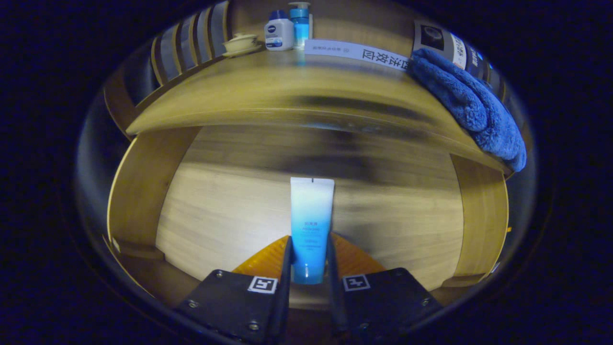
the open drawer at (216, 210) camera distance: 0.17 metres.
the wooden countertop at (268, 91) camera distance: 0.10 metres.
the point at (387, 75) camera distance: 0.12 metres.
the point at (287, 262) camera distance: 0.09 metres.
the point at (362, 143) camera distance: 0.21 metres.
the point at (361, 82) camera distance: 0.11 metres.
